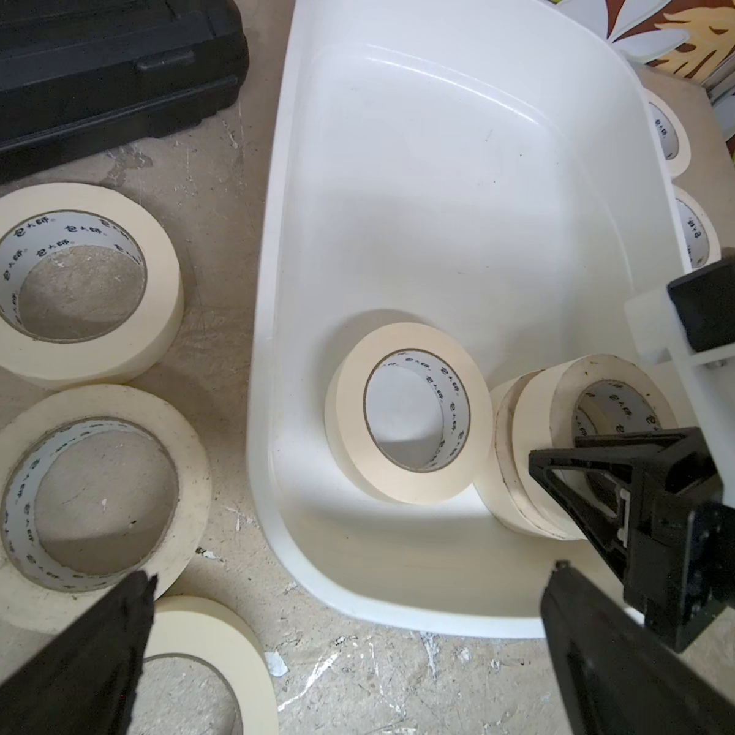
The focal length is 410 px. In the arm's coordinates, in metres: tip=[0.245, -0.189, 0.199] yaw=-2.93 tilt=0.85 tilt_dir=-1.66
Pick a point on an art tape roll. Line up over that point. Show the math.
Art tape roll: at (50, 218)
Spot straight below the gripper: (289, 554)
Error right in the image ≈ -0.143 m
Error up in the image ≈ 0.174 m
Image right, in the arm's axes = (cos(yaw), sin(yaw)) = (cos(-2.93), sin(-2.93)) = (-0.978, -0.210)
Image up, in the arm's axes = (-sin(yaw), cos(yaw)) = (0.210, -0.978)
Move = error right × image right + error up × image up = -0.143 × (-0.978, -0.210) + 0.174 × (0.210, -0.978) = (0.176, -0.140) m
Goal = tip + move = (0.245, -0.189) + (0.176, -0.140) = (0.421, -0.329) m
Length of the move = √(0.176² + (-0.140)²) = 0.225 m
Lined up already (within 0.02 m)? 0.225 ≥ 0.02, so no
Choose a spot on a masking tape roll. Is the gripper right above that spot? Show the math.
Masking tape roll: at (413, 348)
Spot straight below the gripper: (289, 554)
Error right in the image ≈ 0.091 m
Error up in the image ≈ 0.120 m
Image right, in the arm's axes = (cos(yaw), sin(yaw)) = (cos(-2.93), sin(-2.93)) = (-0.978, -0.210)
Image up, in the arm's axes = (-sin(yaw), cos(yaw)) = (0.210, -0.978)
Move = error right × image right + error up × image up = 0.091 × (-0.978, -0.210) + 0.120 × (0.210, -0.978) = (-0.064, -0.136) m
Goal = tip + move = (0.245, -0.189) + (-0.064, -0.136) = (0.181, -0.325) m
Length of the move = √((-0.064)² + (-0.136)²) = 0.150 m
Lined up (within 0.02 m)? 0.150 ≥ 0.02, so no
